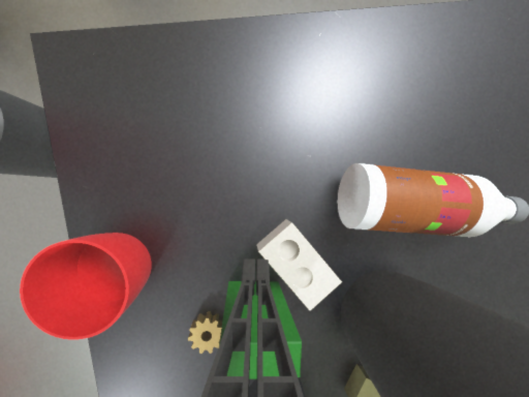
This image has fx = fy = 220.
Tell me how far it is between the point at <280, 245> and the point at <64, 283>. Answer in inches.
8.4 in
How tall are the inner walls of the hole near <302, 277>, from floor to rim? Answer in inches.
0.2 in
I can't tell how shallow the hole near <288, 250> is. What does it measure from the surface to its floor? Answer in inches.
0.4 in
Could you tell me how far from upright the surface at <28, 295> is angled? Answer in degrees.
2°
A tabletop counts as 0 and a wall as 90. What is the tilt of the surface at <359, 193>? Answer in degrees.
90°
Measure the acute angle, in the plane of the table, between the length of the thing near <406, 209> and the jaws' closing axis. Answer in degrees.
4°
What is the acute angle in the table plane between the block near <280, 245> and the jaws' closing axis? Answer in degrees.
48°
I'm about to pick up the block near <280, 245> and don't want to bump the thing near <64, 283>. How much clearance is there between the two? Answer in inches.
4.4 in
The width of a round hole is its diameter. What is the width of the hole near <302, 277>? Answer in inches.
0.9 in
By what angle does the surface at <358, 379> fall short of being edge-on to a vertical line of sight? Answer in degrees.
1°
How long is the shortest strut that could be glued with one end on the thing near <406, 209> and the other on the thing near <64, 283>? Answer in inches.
8.2 in
